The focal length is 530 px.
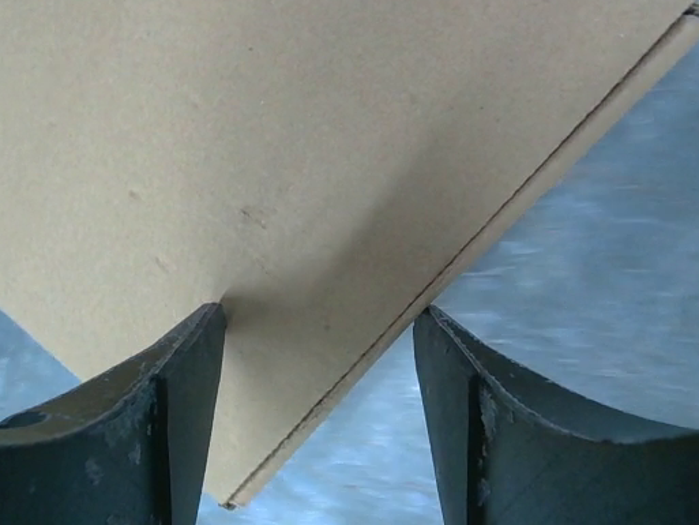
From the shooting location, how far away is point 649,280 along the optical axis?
18.4cm

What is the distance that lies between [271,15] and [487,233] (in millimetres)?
78

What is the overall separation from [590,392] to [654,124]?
0.311 feet

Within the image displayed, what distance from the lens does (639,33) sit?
122mm

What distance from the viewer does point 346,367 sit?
15.1cm

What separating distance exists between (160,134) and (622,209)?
0.15 m

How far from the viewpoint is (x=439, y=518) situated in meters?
0.22

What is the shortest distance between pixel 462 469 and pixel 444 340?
1.08 inches

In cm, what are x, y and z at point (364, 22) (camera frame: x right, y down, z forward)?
(0.4, -5.9, 13.0)

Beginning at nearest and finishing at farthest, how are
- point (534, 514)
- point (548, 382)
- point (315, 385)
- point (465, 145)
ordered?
point (534, 514) < point (548, 382) < point (465, 145) < point (315, 385)

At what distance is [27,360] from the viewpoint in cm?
25.1

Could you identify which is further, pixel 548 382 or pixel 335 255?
pixel 335 255

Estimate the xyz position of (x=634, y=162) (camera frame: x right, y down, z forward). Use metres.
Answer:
(0.093, -0.033, 0.177)

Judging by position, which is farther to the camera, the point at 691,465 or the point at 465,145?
the point at 465,145

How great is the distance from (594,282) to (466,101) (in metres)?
0.09

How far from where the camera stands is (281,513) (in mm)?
239

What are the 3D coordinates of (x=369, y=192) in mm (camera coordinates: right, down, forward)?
(5, -18, 139)

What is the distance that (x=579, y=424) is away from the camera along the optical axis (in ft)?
0.23

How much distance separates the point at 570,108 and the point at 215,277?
0.10 metres

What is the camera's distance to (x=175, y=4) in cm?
13.6

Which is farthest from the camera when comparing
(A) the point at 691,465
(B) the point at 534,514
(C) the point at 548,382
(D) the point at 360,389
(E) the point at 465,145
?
(D) the point at 360,389

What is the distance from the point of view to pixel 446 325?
128 mm

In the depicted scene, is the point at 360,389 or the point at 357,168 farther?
the point at 360,389
